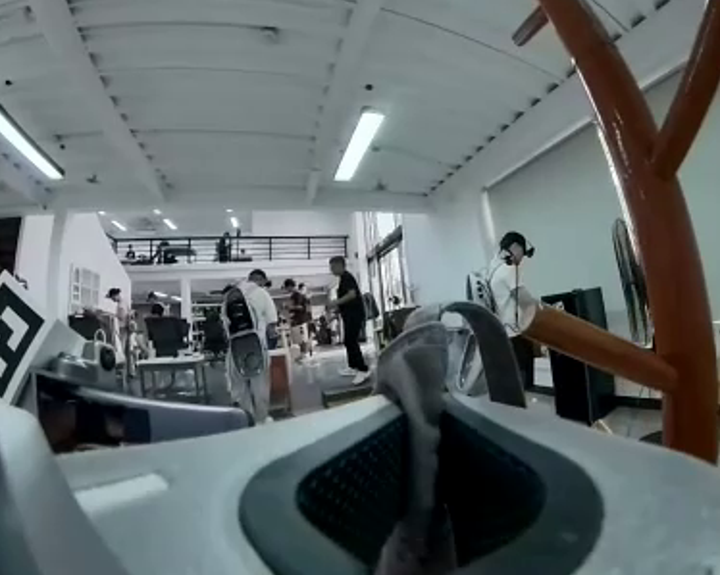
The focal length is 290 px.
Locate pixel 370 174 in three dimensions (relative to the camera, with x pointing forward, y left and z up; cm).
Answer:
(360.3, -9.8, 145.8)

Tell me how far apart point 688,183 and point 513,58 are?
1.67 m

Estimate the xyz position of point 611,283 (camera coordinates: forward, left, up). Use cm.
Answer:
(191.0, -213.1, -1.6)

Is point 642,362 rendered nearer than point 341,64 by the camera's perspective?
Yes

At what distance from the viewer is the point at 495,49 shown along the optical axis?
155.8 centimetres

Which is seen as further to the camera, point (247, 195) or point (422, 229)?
point (422, 229)

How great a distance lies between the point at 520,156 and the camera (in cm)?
254.1

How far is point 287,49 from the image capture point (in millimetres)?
1674

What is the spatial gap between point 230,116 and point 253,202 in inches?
60.52

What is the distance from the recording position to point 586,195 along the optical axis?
2034 mm

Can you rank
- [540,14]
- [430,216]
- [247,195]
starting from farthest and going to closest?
[430,216], [247,195], [540,14]

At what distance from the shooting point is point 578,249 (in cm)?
220.5

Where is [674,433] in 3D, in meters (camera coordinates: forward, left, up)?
(0.090, -0.157, -0.085)

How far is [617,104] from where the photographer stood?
0.333ft

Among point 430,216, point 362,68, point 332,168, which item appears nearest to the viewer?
point 362,68

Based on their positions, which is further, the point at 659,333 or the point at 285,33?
the point at 285,33

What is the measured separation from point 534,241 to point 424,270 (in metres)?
2.16

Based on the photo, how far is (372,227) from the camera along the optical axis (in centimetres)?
511.1

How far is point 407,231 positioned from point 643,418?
4101 millimetres

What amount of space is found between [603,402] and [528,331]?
2450 mm

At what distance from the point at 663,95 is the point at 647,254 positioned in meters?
2.72

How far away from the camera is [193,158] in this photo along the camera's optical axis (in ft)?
9.74

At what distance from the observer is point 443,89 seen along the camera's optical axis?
80.92 inches
